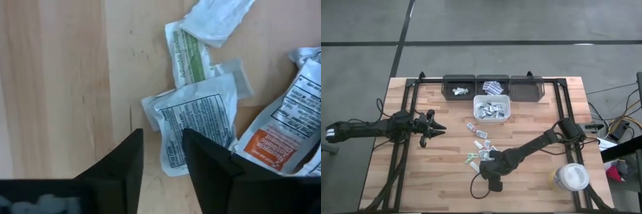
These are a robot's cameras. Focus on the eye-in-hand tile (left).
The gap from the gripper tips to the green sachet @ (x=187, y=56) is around 46 millimetres.
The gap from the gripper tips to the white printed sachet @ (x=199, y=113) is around 25 millimetres.
